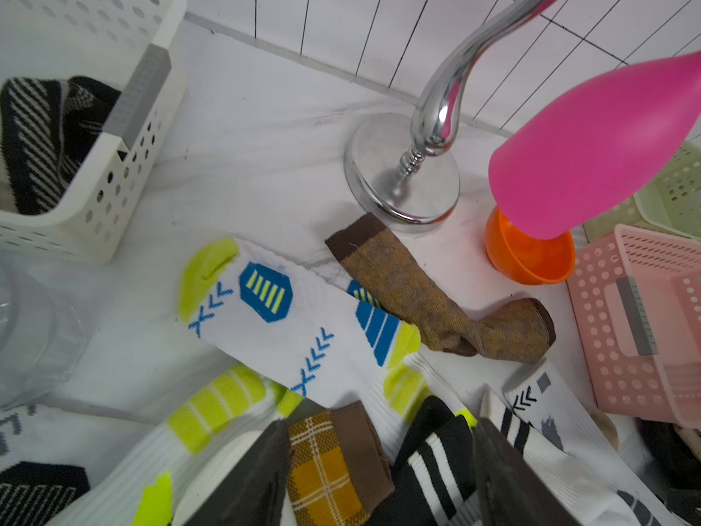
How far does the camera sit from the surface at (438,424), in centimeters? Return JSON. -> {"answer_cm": 23.9}
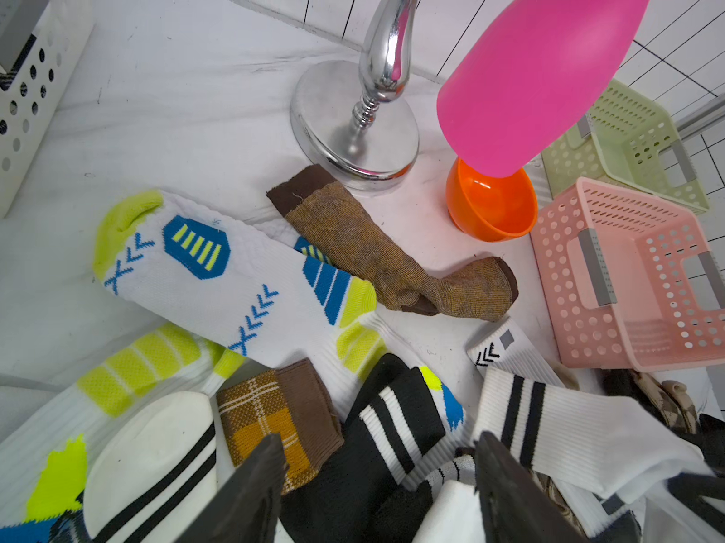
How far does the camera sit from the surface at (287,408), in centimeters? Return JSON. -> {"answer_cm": 21.6}
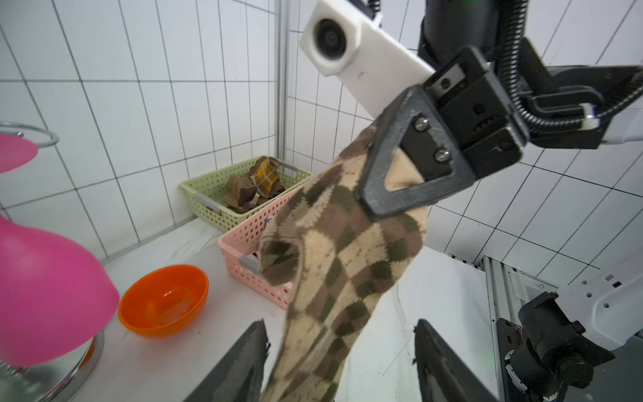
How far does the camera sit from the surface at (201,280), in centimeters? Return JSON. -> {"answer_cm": 37.8}
